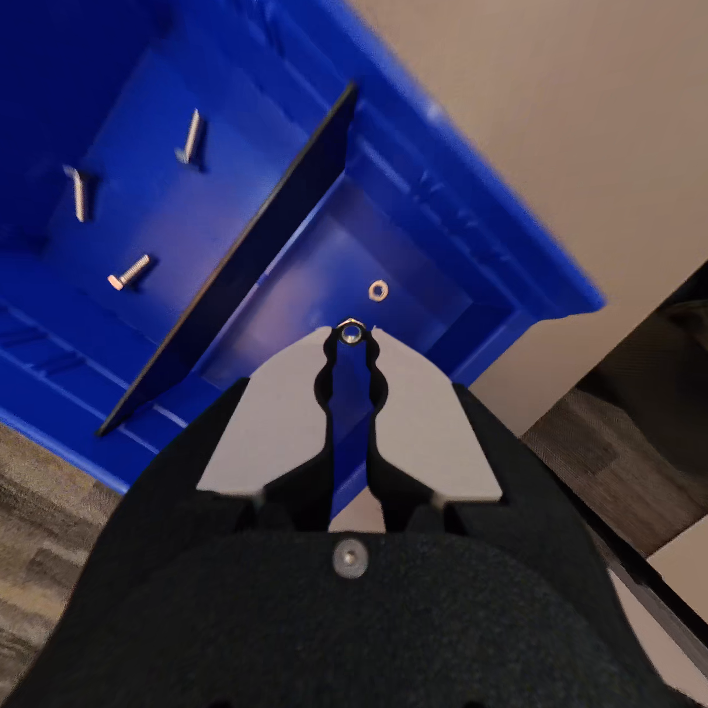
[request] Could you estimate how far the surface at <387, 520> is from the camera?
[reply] 26 centimeters
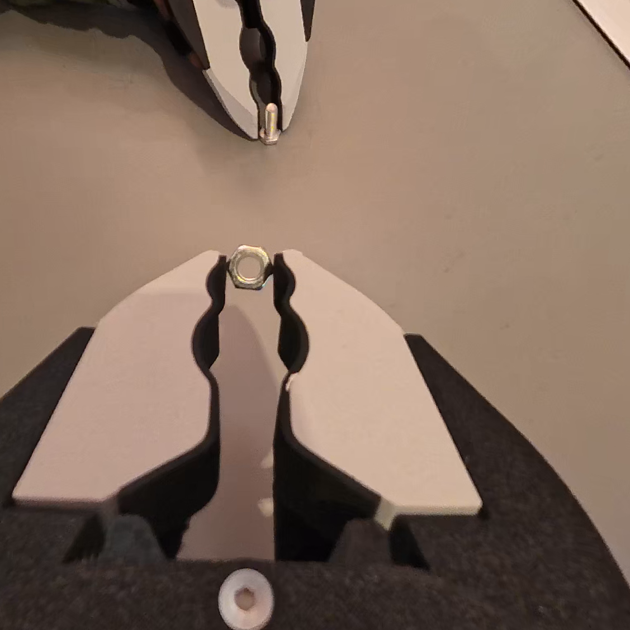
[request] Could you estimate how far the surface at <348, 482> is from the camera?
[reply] 7 centimeters
